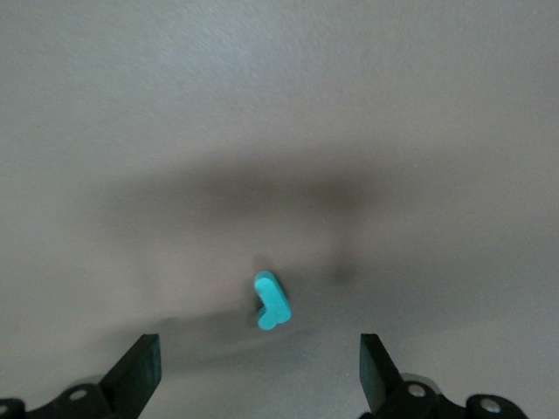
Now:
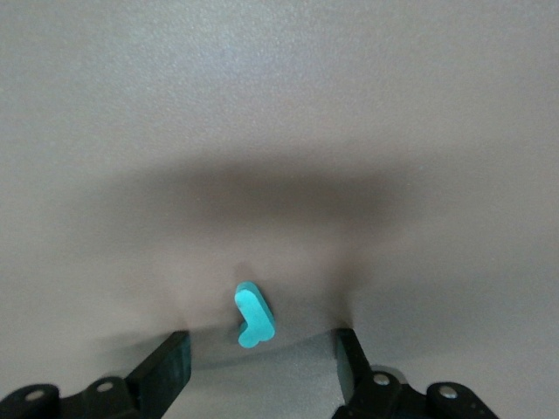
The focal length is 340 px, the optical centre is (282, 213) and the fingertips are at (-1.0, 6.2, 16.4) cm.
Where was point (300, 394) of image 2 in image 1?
[314, 372]
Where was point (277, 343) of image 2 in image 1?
[292, 325]
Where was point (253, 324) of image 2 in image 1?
[271, 308]
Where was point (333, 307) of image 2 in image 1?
[341, 291]
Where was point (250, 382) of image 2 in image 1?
[268, 362]
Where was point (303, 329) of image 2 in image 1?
[315, 312]
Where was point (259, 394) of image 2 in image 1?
[277, 373]
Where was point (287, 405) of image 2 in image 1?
[302, 383]
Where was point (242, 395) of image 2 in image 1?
[261, 374]
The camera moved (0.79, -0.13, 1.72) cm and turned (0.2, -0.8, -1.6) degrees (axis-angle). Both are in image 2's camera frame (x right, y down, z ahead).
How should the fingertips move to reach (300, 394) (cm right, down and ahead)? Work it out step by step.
Same point in image 1: (314, 372)
Lens distortion: small, but the point shifts too little to triangulate reliably
Depth by eye ≈ 15.7 cm
Right of the camera ≈ 0.9 cm
Down from the camera ≈ 8.5 cm
Offset = (right, down, depth) - fingertips = (0.9, 8.5, 15.7) - (-1.0, 6.2, 16.4) = (1.9, 2.3, -0.7) cm
Between the fingers? no
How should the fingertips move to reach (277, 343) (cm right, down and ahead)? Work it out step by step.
Same point in image 1: (292, 325)
Lens distortion: small
With the camera's turn undone = (292, 325) rotated by (-0.2, 0.8, 1.6) degrees = (294, 327)
Disparity in x = 294 - 277 = 17 px
Pixels from centre = 294 - 282 = 12 px
Depth = (focal length * move right - pixels from centre * move ahead) / disparity = (340 * 0.79 - 12 * 1.72) / 17 = (268.6 - 20.64) / 17 = 247.96 / 17 = 14.6 cm
Right of the camera = (x - centre x) * depth / focal length = (277 - 282) * 14.6 / 340 = -0.2 cm
Down from the camera = (y - centre y) * depth / focal length = (343 - 213) * 14.6 / 340 = 5.6 cm
Offset = (right, down, depth) - fingertips = (-0.2, 5.6, 14.6) - (-1.0, 6.2, 16.4) = (0.8, -0.6, -1.8) cm
Between the fingers? yes
